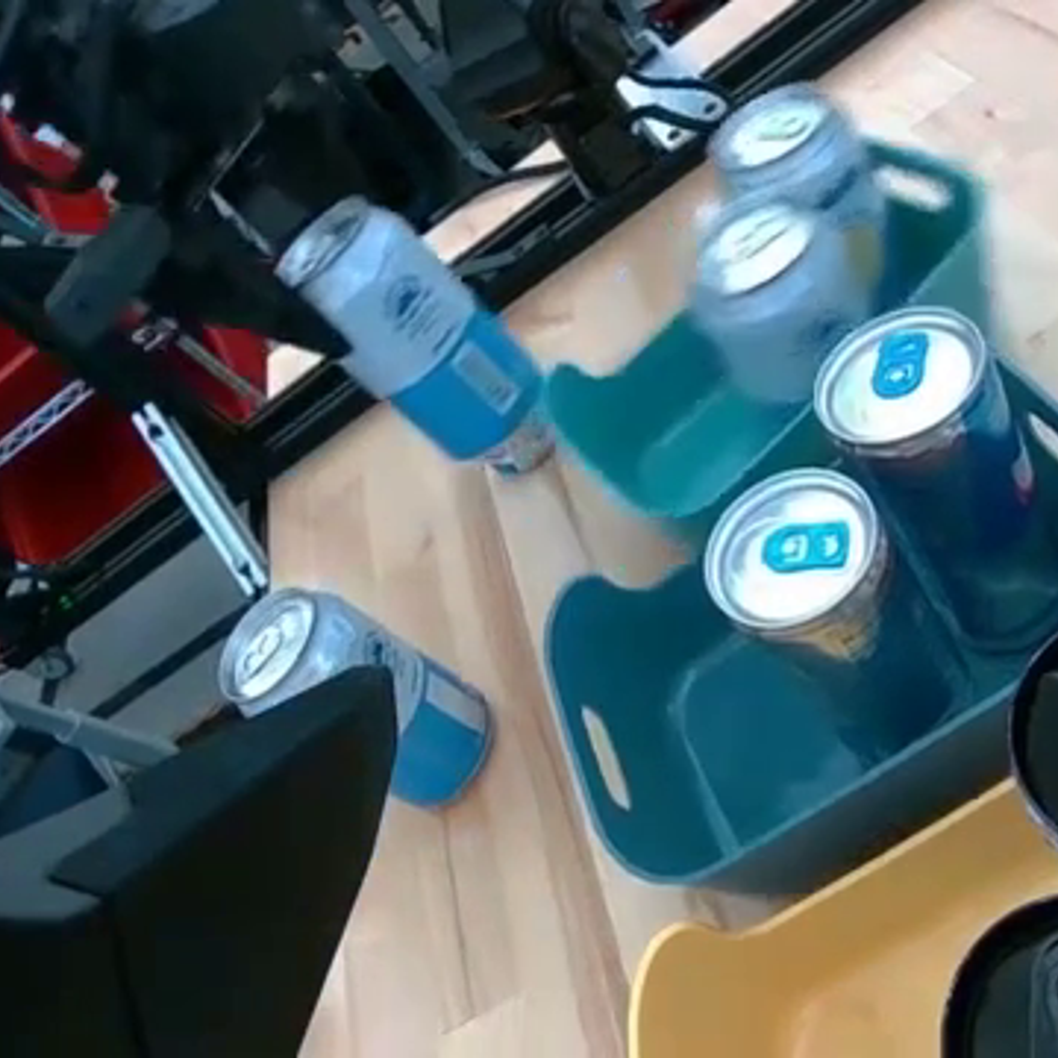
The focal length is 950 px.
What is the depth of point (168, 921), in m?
0.06
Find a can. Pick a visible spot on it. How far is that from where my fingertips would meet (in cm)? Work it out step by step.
Where the fingertips would meet: pixel (721, 694), depth ≈ 10.9 cm
Can: pixel (407, 336), depth ≈ 40.7 cm
Ahead = object depth − fingertip depth = 40.7 − 10.9 = 29.8 cm
Right of the fingertips ≈ -10.6 cm
Down from the fingertips ≈ -10.3 cm
Total distance = √(ahead² + right² + down²) = √(29.8² + (-10.6)² + (-10.3)²) = 33.3 cm
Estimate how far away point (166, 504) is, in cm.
78.5
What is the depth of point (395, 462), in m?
0.67
